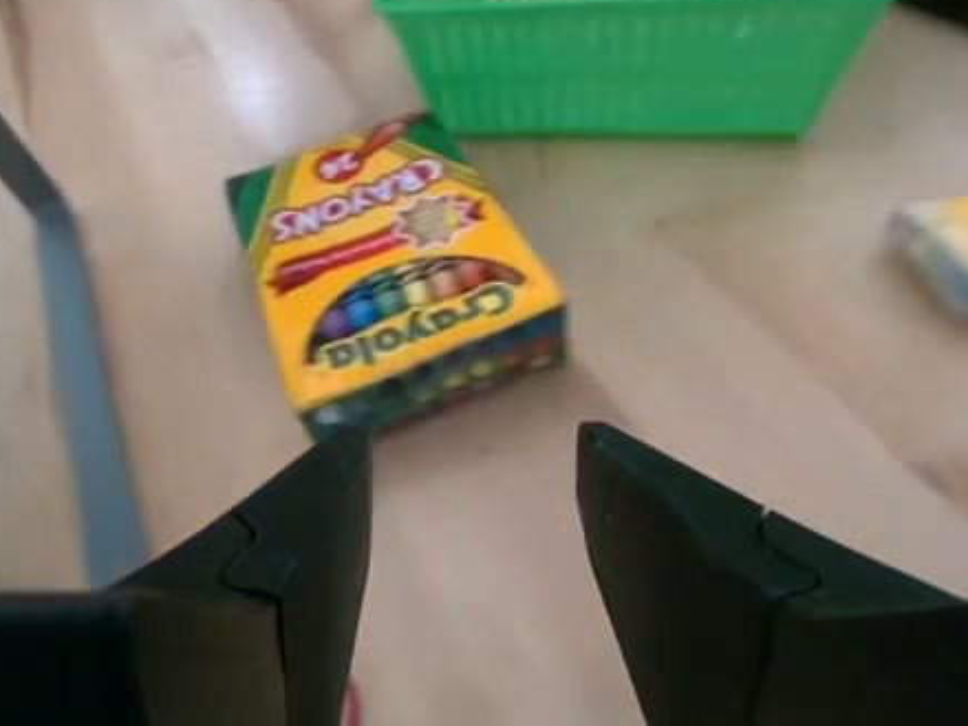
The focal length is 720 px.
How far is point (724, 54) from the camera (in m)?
0.216
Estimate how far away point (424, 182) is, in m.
0.211
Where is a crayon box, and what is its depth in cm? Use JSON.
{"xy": [398, 263], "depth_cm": 19.4}
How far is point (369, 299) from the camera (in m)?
0.188
